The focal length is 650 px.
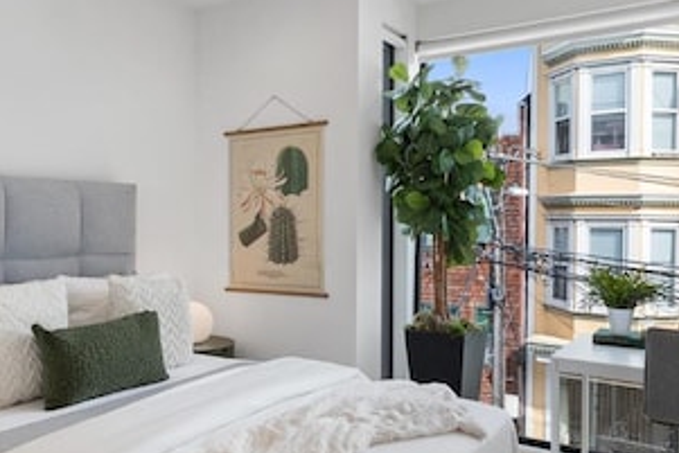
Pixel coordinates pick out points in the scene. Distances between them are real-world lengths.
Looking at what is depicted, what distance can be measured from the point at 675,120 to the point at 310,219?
1.98 m

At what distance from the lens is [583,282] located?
3.94m

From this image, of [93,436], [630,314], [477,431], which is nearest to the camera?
[93,436]

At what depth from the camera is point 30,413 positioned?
213 cm

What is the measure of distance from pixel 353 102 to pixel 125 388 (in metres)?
2.01

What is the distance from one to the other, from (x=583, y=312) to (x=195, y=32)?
115 inches

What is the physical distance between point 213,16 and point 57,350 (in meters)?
2.60

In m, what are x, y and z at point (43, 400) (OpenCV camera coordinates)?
(-1.10, 0.64, 2.28)

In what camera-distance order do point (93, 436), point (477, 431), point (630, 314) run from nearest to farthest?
point (93, 436)
point (477, 431)
point (630, 314)

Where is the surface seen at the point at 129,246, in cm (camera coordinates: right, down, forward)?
(-118, 11, 351)

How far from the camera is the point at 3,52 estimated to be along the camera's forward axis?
296cm

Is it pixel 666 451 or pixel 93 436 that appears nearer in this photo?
pixel 93 436

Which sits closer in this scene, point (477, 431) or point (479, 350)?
point (477, 431)

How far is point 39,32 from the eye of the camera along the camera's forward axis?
3134 millimetres

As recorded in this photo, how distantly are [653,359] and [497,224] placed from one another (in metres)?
1.51

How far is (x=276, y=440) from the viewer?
6.13ft

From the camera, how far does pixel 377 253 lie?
3.88 meters

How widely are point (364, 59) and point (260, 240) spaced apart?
1.21m

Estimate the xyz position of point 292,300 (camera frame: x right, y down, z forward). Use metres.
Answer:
(-0.30, 0.44, 3.83)

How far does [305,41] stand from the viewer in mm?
3783

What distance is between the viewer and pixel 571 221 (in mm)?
3980

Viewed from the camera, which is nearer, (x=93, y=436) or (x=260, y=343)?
(x=93, y=436)

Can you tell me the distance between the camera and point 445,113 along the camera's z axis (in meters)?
3.71
